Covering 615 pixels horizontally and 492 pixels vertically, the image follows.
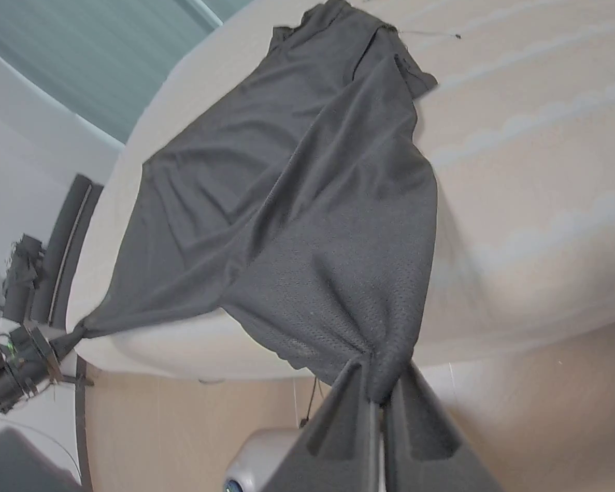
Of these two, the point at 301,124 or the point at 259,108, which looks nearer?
the point at 301,124

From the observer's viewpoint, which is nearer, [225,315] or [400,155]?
[400,155]

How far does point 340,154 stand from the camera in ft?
0.647

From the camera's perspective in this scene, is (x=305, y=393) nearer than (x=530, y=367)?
No

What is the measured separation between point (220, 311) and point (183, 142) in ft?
1.275

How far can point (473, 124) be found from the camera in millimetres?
154

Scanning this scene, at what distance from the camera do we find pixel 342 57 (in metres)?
0.275

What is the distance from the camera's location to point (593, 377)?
281mm

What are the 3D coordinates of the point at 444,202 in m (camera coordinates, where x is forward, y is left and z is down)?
(0.152, -0.085, -0.026)

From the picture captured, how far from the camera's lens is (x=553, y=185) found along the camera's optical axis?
110 millimetres

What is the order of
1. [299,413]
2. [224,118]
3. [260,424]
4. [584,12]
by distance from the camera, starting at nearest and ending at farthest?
[584,12]
[224,118]
[299,413]
[260,424]

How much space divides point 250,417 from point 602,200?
2.988 feet

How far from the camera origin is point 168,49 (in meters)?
1.502

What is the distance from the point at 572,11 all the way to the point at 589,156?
0.187m

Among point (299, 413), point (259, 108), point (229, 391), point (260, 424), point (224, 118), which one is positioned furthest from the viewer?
point (229, 391)

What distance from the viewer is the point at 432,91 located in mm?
186

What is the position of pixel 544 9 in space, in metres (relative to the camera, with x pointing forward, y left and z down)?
(0.133, -0.218, -0.232)

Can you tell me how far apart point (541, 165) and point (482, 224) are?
0.179ft

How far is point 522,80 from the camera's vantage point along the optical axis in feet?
0.447

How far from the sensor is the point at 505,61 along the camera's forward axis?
5.89 inches

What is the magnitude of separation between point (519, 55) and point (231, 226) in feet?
1.031

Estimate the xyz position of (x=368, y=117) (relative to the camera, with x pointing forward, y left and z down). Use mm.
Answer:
(196, -45, -102)

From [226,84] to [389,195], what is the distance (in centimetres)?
51.5
